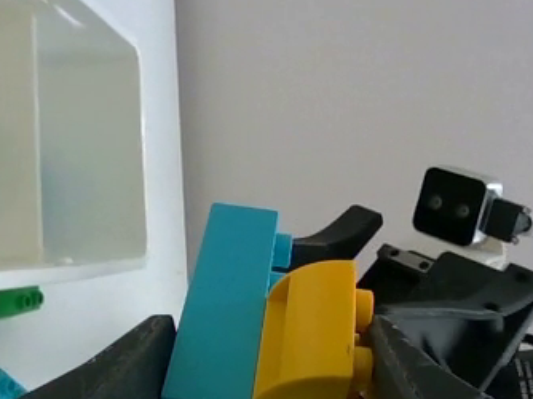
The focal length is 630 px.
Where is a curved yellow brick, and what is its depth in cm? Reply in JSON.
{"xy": [307, 390], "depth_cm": 12.5}
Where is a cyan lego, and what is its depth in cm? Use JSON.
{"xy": [211, 374], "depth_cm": 13.3}
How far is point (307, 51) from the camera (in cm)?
84.5
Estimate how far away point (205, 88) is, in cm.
86.1
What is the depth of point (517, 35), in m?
0.814
